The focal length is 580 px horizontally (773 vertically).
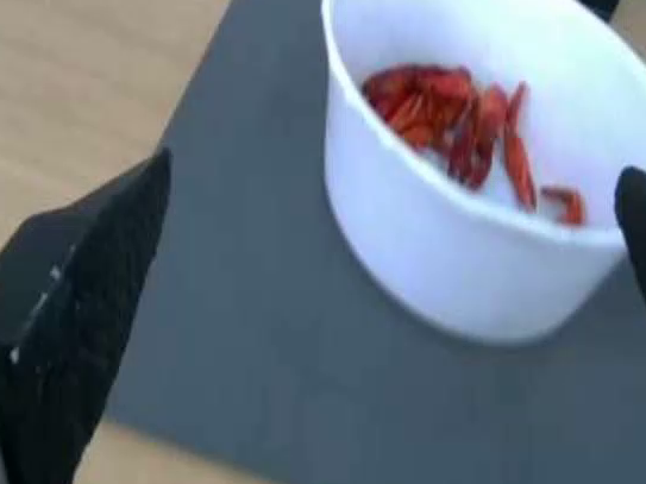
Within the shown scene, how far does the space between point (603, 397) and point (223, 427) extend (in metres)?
0.224

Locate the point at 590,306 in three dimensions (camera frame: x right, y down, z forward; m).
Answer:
(0.179, 0.032, 0.383)

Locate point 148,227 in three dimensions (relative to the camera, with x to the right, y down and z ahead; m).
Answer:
(-0.036, -0.002, 0.121)

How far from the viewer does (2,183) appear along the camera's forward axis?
0.336m

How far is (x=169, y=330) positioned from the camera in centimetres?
30.8

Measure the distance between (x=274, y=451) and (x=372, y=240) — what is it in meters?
0.102

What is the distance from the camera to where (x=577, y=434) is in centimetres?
32.7

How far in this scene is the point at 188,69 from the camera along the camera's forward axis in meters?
0.429

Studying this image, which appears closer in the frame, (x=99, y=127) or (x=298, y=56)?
(x=99, y=127)

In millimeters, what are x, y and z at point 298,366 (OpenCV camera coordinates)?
(-13, 49, 313)

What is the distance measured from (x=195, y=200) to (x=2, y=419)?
0.930 ft

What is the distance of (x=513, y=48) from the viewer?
0.439 metres

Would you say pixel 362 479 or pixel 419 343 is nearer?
pixel 362 479

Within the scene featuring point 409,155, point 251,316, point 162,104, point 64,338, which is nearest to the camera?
point 64,338

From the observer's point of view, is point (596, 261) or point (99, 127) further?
point (99, 127)

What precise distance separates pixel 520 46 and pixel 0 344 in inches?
16.78

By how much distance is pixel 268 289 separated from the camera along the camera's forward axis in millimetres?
335

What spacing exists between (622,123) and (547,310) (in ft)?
0.437

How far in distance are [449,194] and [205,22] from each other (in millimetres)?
280

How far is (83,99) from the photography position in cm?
38.9

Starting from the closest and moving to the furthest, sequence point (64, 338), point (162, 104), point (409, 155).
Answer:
point (64, 338), point (409, 155), point (162, 104)

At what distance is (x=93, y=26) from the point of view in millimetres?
433

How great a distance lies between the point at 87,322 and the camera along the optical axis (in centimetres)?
9.7
